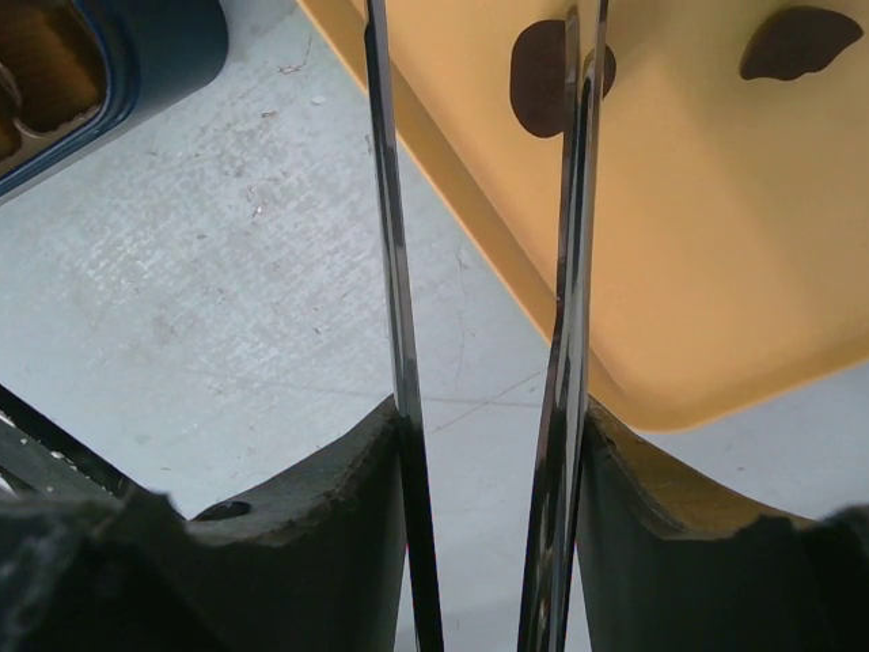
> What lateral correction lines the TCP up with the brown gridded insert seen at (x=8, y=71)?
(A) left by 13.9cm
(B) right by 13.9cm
A
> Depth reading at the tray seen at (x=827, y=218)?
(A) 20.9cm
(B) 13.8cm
A
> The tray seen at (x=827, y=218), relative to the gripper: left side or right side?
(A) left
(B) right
B
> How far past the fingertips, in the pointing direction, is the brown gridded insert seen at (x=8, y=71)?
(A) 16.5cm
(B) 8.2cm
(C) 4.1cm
B
